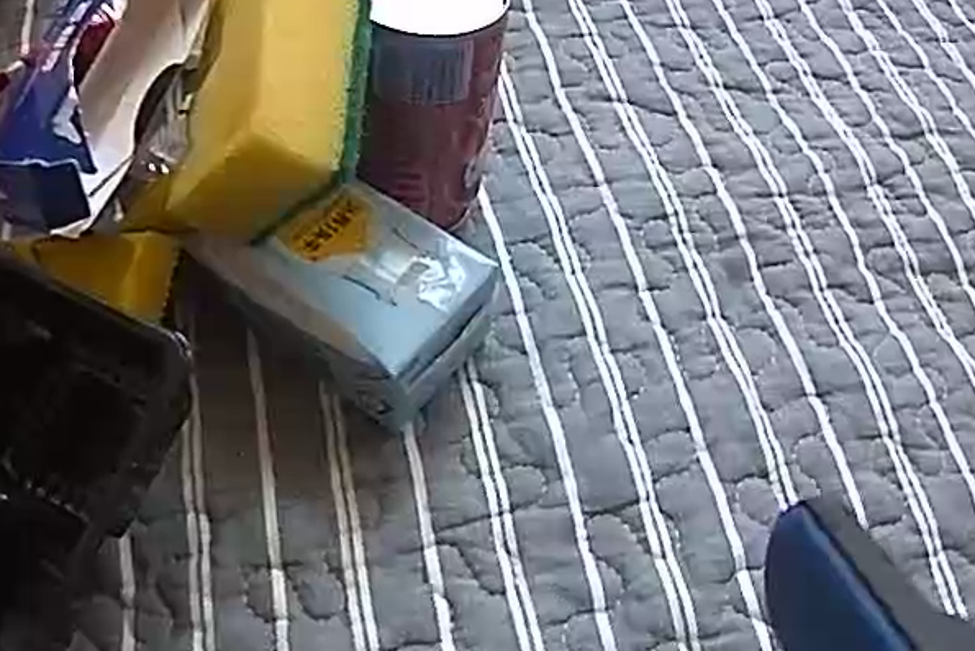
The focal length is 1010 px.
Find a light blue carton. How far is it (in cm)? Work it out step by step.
Pixel: (367, 294)
Edge pixels: (288, 347), (402, 207)
Size in pixels = sqrt((402 - 288)^2 + (347 - 207)^2) = 181 px
True size: about 5.3 cm
Distance from the camera = focal length * true size / size in pixels = 1010 * 5.3 / 181 = 29.6 cm
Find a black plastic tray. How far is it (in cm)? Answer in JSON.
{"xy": [58, 455], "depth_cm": 24.4}
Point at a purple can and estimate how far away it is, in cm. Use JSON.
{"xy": [433, 95], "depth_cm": 29.4}
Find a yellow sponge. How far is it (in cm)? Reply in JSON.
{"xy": [284, 61], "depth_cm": 24.5}
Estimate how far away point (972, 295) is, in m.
0.32
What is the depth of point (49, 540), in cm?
23.3
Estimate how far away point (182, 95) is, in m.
0.29
